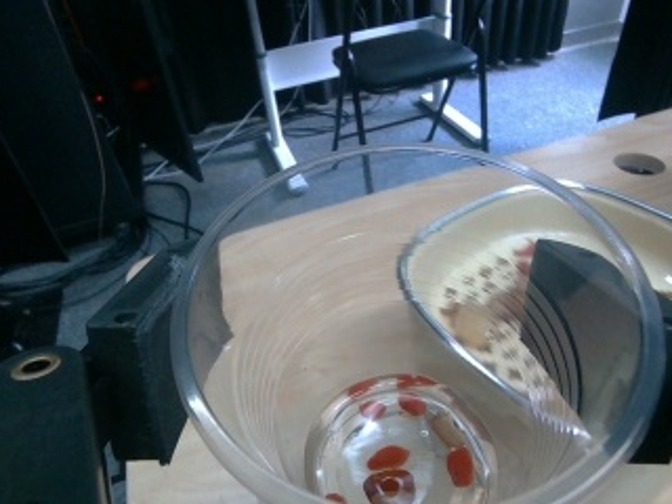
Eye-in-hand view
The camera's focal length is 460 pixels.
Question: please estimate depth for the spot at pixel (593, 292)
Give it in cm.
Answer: 8.5 centimeters

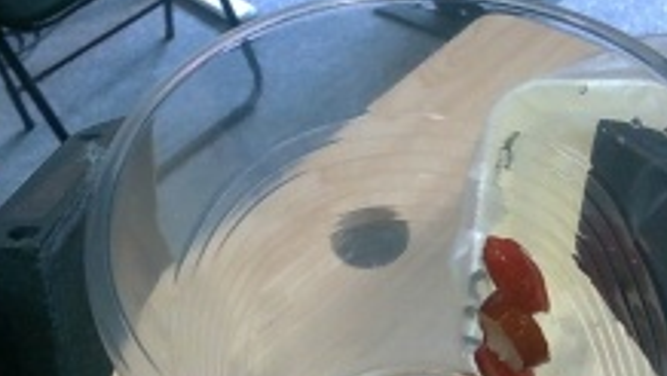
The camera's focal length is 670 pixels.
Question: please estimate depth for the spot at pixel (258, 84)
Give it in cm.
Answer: 12.0 centimeters

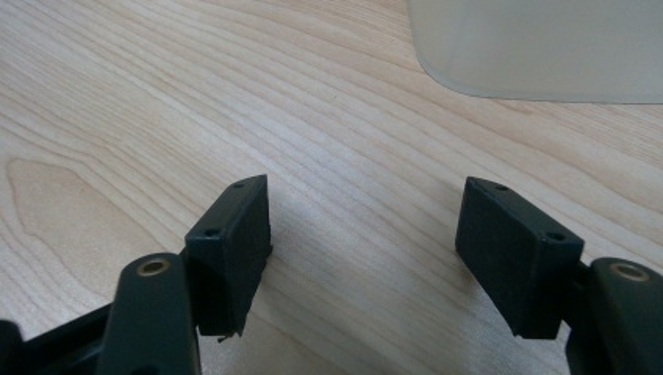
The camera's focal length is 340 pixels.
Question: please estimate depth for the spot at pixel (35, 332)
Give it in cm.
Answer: 9.4 centimeters

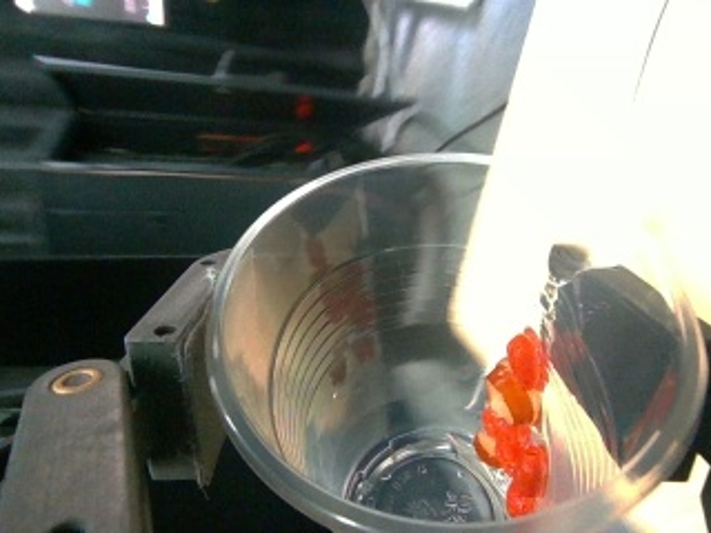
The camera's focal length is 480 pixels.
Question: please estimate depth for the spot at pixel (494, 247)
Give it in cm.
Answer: 12.8 centimeters

